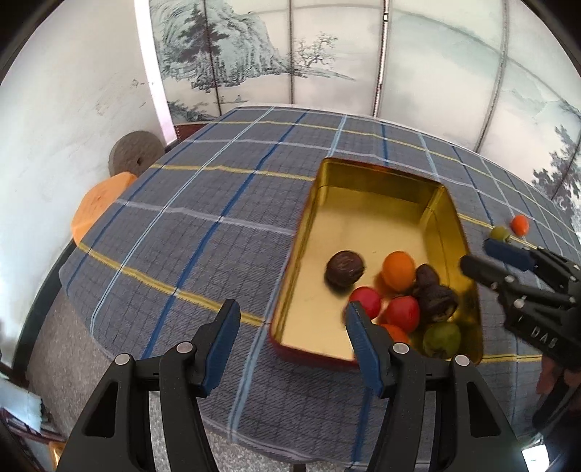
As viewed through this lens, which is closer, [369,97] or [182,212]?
[182,212]

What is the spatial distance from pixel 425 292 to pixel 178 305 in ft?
0.78

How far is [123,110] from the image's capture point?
0.98 m

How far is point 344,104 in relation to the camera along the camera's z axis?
2.773ft

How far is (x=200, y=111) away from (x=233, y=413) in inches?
63.27

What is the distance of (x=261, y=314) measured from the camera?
0.644 feet

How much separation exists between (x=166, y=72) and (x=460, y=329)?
6.014 feet

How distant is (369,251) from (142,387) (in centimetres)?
23.4

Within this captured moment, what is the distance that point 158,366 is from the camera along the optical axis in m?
0.07

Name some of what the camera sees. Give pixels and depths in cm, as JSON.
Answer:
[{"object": "gold tin", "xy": [366, 181], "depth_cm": 28.2}, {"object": "table", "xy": [204, 203], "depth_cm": 29.3}, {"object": "dark round fruit", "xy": [344, 268], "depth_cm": 19.6}]

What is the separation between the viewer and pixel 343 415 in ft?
0.45

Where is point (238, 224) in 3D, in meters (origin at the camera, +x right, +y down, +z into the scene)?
(-0.065, -0.026, 0.267)

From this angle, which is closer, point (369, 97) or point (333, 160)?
point (333, 160)

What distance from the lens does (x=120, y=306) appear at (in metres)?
0.20

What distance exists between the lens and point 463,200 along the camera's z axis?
29.8cm

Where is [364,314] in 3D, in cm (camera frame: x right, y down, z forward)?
(3.5, 3.3, 10.0)

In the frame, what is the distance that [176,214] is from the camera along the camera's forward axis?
0.929 ft

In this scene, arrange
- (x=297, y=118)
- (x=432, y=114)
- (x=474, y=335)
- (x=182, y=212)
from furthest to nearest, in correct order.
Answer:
(x=432, y=114) > (x=297, y=118) > (x=182, y=212) > (x=474, y=335)
